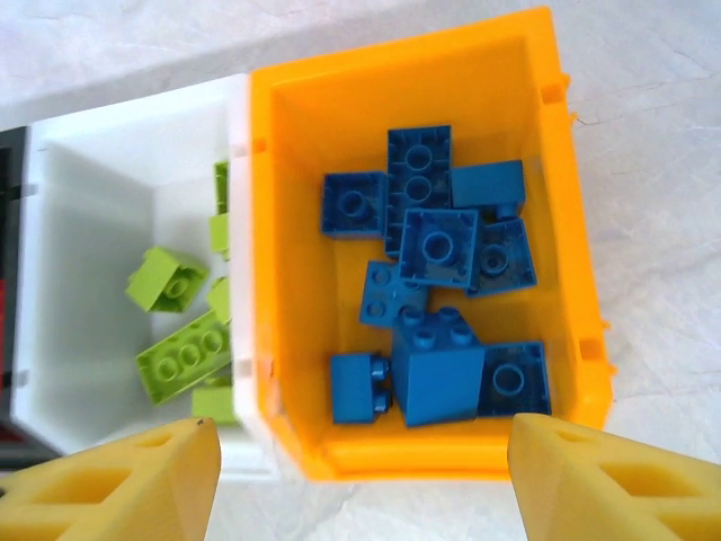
Find the depth of the orange bin near column 282, row 225. In cm, please. No need to be exact. Just the number.
18
Please estimate how far the white bin near column 79, row 225 lies from the orange bin near column 282, row 225. In cm, please. No need to be exact. Just the number.
12
closer to camera: the blue bricks near column 439, row 248 or point column 338, row 142?
blue bricks near column 439, row 248
Estimate how far from the lens the lime bricks near column 180, row 355 is. In cm, please. No need to be exact. Just the number.
25
Any idea how far the lime bricks near column 180, row 355 is from the blue bricks near column 439, row 248? In cm, please. No need to be exact. Just the number.
16
Given 50 cm, is point column 265, row 50 nearer the camera than that?
Yes
I'd like to know the distance between point column 265, row 50 and point column 662, row 186. In cm, please. No need to be exact. Just the number.
24
dist point column 338, row 142 to point column 217, row 461? In cm, please. No need to be exact. Just the number.
17
